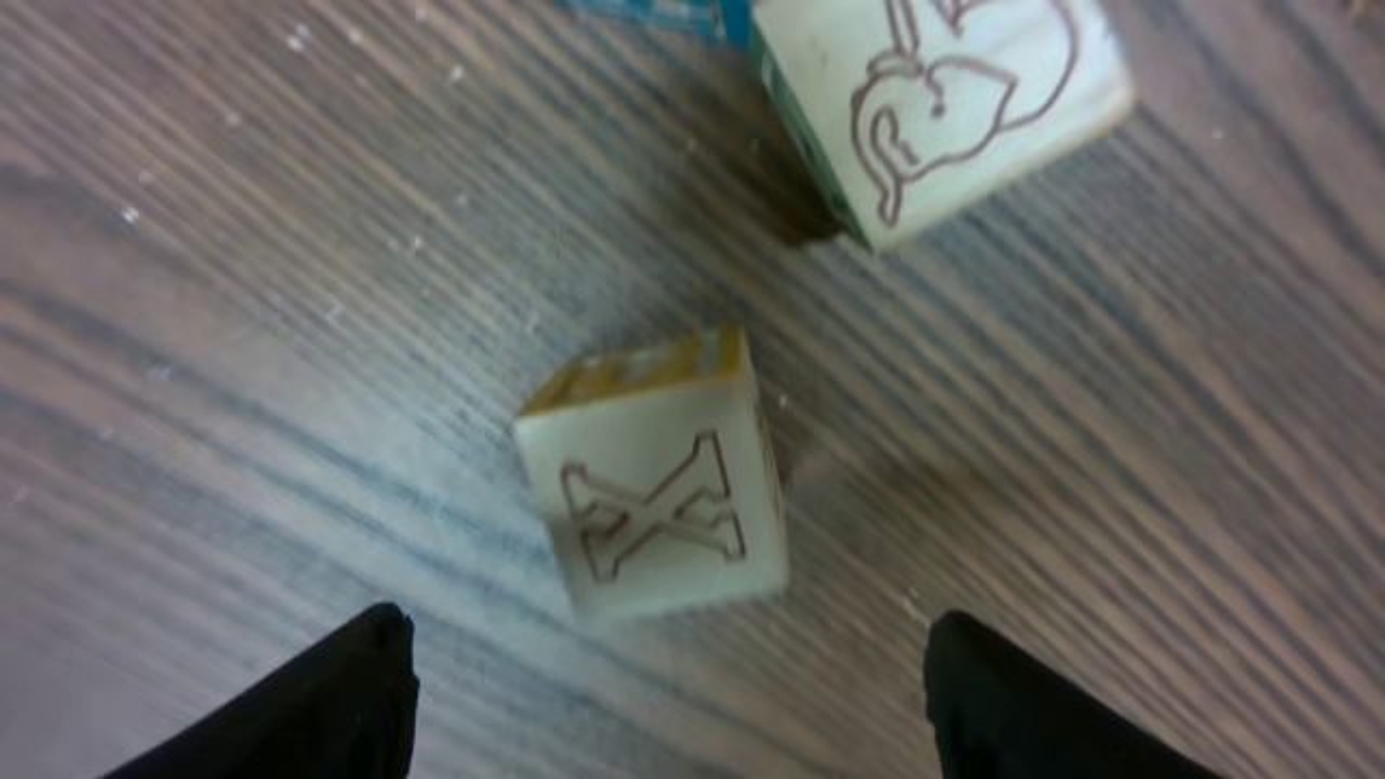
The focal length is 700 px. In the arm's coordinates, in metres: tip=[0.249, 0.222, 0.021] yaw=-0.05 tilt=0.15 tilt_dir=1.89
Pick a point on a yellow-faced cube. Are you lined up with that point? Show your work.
Yellow-faced cube: pixel (641, 436)
Where the gripper would land: (695, 536)
Gap right in the picture ~ -0.005 m
Gap up in the picture ~ 0.029 m
Picture right, in the arm's axes = (cos(yaw), sin(yaw)) = (cos(-0.05), sin(-0.05)) = (0.999, -0.050)
Picture up, in the arm's axes = (-sin(yaw), cos(yaw)) = (0.050, 0.999)
Move = gap right * picture right + gap up * picture up = -0.005 * (0.999, -0.050) + 0.029 * (0.050, 0.999) = (-0.004, 0.029) m
Goal = tip + move = (0.249, 0.222) + (-0.004, 0.029) = (0.245, 0.251) m
Distance to move = sqrt((-0.004)**2 + 0.029**2) = 0.029 m
Lined up (within 0.02 m)? 0.029 >= 0.02, so no
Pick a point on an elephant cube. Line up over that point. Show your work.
Elephant cube: pixel (940, 94)
Where the gripper would land: (695, 536)
Gap right in the picture ~ 0.026 m
Gap up in the picture ~ 0.069 m
Picture right, in the arm's axes = (cos(yaw), sin(yaw)) = (cos(-0.05), sin(-0.05)) = (0.999, -0.050)
Picture up, in the arm's axes = (-sin(yaw), cos(yaw)) = (0.050, 0.999)
Move = gap right * picture right + gap up * picture up = 0.026 * (0.999, -0.050) + 0.069 * (0.050, 0.999) = (0.029, 0.068) m
Goal = tip + move = (0.249, 0.222) + (0.029, 0.068) = (0.278, 0.290) m
Distance to move = sqrt(0.029**2 + 0.068**2) = 0.074 m
Already lined up (within 0.02 m)? 0.074 >= 0.02, so no
